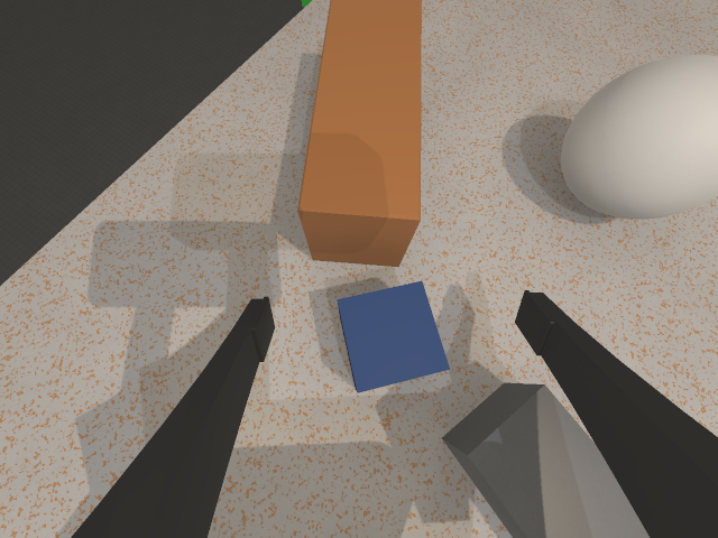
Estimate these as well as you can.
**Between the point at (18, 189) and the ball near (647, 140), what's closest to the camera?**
The ball near (647, 140)

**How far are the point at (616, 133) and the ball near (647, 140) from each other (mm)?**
Approx. 11 millimetres

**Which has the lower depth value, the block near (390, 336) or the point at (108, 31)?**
The block near (390, 336)

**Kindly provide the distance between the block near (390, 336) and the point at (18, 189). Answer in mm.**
Approx. 1578 millimetres

